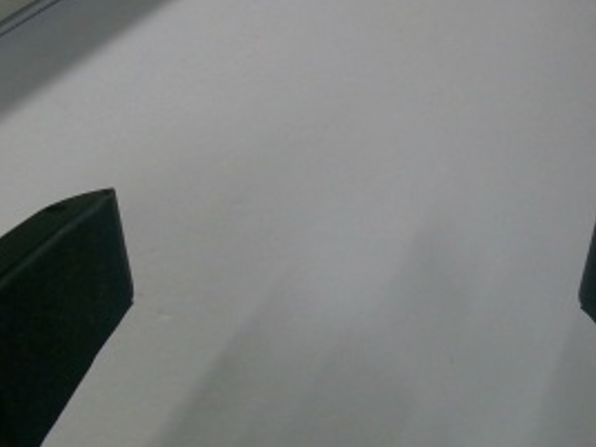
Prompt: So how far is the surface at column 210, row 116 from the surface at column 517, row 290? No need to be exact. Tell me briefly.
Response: Roughly 12 cm in a straight line.

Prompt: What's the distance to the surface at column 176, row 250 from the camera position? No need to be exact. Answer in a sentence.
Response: That's 15 cm.

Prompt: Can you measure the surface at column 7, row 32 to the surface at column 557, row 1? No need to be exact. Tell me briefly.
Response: Around 24 cm, point to point.

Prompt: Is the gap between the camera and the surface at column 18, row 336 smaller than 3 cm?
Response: no

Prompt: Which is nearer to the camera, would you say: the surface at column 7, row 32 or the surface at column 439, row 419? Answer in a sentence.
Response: The closer one is the surface at column 439, row 419.

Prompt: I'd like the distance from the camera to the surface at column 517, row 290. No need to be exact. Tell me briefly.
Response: Maybe 14 cm.

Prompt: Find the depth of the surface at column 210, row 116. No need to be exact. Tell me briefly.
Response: Close to 18 cm.

